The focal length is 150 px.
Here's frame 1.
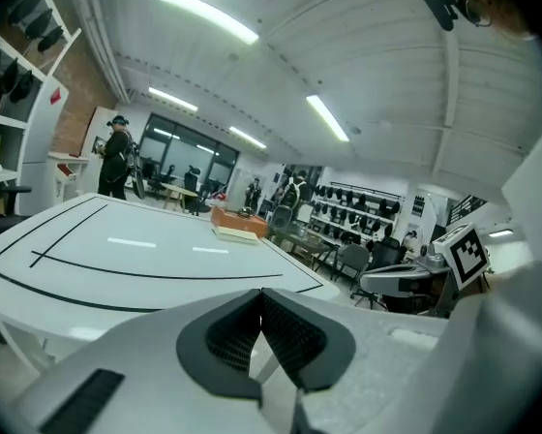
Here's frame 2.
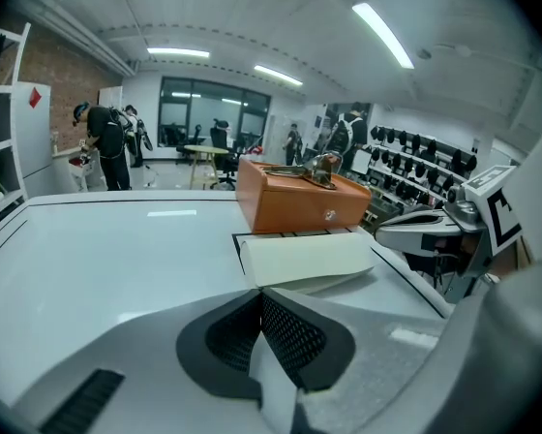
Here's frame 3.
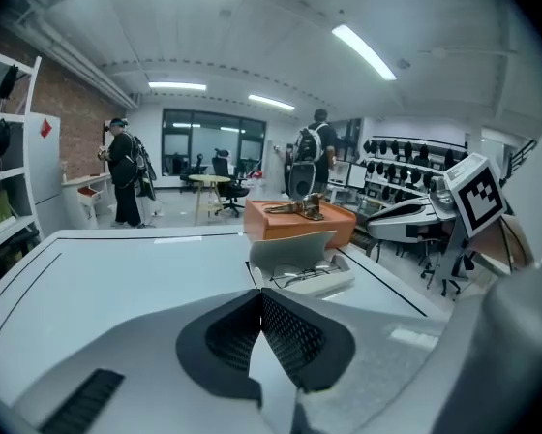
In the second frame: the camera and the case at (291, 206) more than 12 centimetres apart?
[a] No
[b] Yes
[b]

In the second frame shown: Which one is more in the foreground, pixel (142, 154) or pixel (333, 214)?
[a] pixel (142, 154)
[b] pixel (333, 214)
[b]

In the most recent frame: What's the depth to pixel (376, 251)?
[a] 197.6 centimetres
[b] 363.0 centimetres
[a]

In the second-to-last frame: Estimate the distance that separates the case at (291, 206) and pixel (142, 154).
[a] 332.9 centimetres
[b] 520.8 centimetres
[b]

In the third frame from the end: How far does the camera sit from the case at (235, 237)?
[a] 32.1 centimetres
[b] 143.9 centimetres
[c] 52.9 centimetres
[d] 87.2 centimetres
[c]

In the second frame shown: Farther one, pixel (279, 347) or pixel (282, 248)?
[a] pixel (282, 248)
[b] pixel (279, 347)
[a]

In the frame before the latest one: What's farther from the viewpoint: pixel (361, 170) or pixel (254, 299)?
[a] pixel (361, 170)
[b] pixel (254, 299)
[a]

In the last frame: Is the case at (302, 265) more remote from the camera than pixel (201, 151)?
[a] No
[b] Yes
[a]

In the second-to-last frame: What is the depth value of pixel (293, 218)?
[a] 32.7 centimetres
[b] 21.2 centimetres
[b]

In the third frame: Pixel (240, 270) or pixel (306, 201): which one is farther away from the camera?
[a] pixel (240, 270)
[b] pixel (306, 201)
[b]

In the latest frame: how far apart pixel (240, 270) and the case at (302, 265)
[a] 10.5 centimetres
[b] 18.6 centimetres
[a]

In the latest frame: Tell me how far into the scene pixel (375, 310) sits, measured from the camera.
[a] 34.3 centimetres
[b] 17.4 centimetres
[b]

